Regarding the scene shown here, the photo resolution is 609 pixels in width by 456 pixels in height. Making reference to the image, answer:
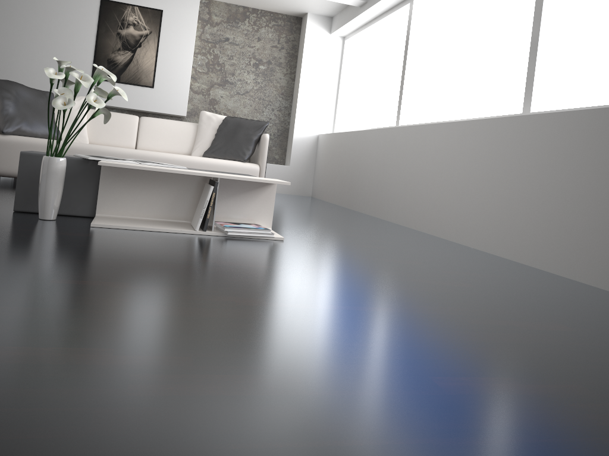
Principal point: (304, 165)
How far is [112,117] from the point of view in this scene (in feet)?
15.9

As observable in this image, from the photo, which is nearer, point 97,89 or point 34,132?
point 97,89

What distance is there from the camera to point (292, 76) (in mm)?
7412

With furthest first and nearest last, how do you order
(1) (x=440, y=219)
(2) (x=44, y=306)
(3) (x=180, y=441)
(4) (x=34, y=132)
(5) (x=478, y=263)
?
(4) (x=34, y=132), (1) (x=440, y=219), (5) (x=478, y=263), (2) (x=44, y=306), (3) (x=180, y=441)

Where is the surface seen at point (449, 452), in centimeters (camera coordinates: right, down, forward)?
(22, 44, 80)

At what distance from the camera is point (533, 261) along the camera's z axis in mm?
2926

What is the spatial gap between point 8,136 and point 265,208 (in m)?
2.32

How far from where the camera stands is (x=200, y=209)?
2.75 m

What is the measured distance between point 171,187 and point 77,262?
3.77 feet

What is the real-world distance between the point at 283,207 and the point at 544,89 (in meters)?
2.49

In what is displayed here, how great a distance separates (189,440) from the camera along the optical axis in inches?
29.6

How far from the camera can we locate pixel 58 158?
2.55m

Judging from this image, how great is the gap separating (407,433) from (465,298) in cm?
115

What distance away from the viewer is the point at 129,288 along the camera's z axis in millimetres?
1516

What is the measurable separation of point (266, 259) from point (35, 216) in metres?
1.28

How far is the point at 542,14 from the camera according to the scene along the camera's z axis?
3401mm

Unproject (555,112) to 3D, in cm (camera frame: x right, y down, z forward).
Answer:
(139, -29, 289)

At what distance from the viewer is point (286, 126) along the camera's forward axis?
741 centimetres

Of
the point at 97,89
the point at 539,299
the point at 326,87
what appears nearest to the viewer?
the point at 539,299

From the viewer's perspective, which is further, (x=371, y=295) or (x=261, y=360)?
(x=371, y=295)

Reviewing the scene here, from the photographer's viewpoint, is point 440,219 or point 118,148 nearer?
point 440,219

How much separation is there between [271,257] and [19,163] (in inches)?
57.3

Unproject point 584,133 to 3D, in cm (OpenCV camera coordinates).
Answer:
(143, -16, 268)
